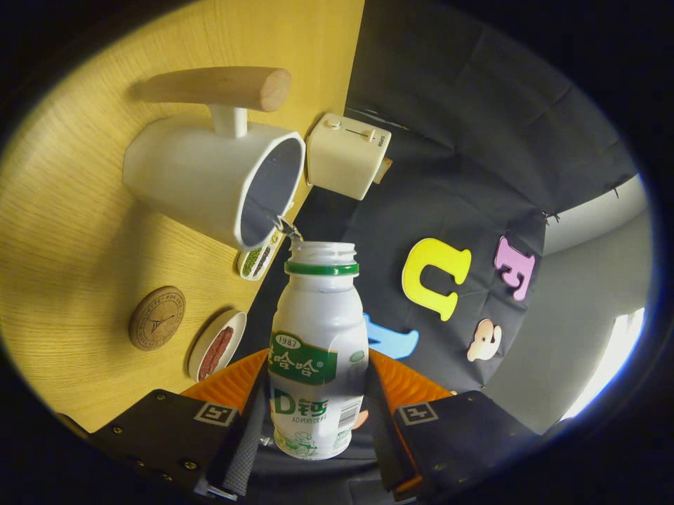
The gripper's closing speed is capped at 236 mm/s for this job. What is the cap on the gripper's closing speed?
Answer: 236 mm/s
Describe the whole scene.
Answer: A gripper with orange and black fingers holds a white plastic bottle with a green label and no cap. On a light wooden surface are a white vessel with a wooden handle, a cream toaster-like box, a round wooden disc and small dishes. Behind them, colorful letter shapes sit on a black cloth.
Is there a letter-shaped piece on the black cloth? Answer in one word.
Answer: Yes
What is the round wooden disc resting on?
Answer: The light wooden surface
Compare the depth of the cream toaster-like box at pixel (x=346, y=154) and the surface at (x=126, y=320). Which is farther? Answer in a sentence.
Answer: Of the cream toaster-like box at pixel (x=346, y=154) and the surface at (x=126, y=320), the camera is farther from the cream toaster-like box at pixel (x=346, y=154).
distance from the cream toaster-like box at pixel (x=346, y=154) to the white cup at pixel (x=216, y=179)? Answer in a sentence.
Answer: A straight line from the cream toaster-like box at pixel (x=346, y=154) to the white cup at pixel (x=216, y=179) would be 370 mm long.
Of the surface at (x=464, y=382) and the white cup at pixel (x=216, y=179), which has the smaller depth? Answer in a sentence.
Answer: Between the surface at (x=464, y=382) and the white cup at pixel (x=216, y=179), the lens is nearest to the white cup at pixel (x=216, y=179).
Quick one: the round wooden coaster at pixel (x=157, y=318) nearer the lens than the small white bottle at pixel (x=314, y=350)?
Answer: no
